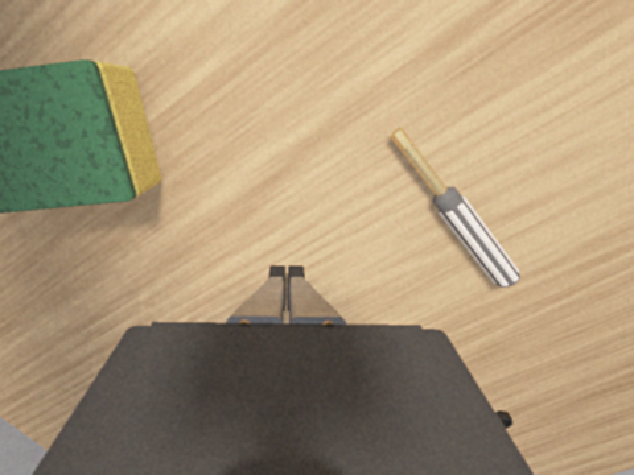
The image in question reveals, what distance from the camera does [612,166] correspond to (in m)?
0.199

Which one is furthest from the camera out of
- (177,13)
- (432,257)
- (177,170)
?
(432,257)

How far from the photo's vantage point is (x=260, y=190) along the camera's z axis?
0.191 m

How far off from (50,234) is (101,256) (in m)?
0.033

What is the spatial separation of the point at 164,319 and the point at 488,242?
21.8 centimetres

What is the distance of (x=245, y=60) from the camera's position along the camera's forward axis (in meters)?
0.163

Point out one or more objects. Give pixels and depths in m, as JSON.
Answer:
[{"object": "sponge", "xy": [32, 136], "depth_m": 0.133}, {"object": "nut", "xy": [505, 418], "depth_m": 0.270}, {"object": "screwdriver", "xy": [461, 218], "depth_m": 0.190}]

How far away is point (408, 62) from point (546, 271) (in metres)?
0.160

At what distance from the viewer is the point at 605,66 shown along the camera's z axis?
178 mm

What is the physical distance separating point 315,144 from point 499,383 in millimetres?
231

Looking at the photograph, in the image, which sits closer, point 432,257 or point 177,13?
point 177,13

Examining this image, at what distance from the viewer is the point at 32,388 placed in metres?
0.243

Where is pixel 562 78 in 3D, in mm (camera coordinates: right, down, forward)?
(124, -82, 178)

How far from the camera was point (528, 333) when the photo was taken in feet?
0.804

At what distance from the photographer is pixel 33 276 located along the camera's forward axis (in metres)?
0.204

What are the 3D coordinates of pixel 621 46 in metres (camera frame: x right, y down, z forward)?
(0.148, -0.094, 0.175)

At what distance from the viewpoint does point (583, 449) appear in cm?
29.9

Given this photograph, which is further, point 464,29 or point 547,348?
point 547,348
